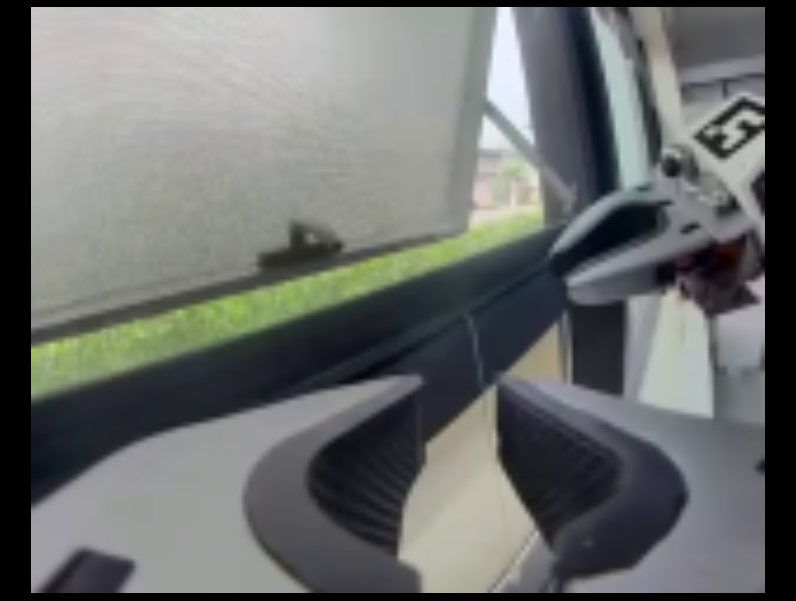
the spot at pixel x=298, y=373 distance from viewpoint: 6.0 inches.
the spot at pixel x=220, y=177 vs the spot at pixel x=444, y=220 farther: The spot at pixel x=444, y=220.
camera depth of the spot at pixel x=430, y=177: 24.0 inches.
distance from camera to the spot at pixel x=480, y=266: 9.3 inches.
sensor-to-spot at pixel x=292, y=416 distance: 3.3 inches.
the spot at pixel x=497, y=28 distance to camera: 18.3 inches.
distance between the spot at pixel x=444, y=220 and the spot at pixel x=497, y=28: 18.0 inches.
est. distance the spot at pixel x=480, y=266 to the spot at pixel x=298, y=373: 6.1 inches.
